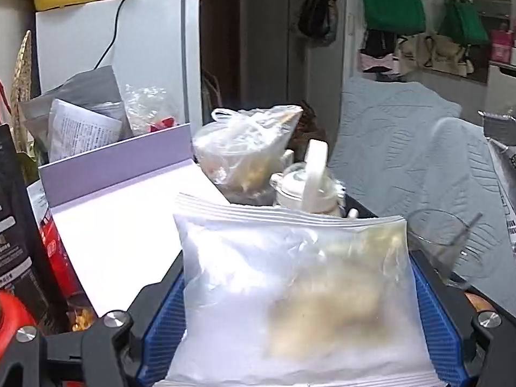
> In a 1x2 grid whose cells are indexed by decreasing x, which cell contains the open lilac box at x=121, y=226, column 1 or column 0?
Column 1
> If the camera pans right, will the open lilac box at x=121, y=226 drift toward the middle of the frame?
No
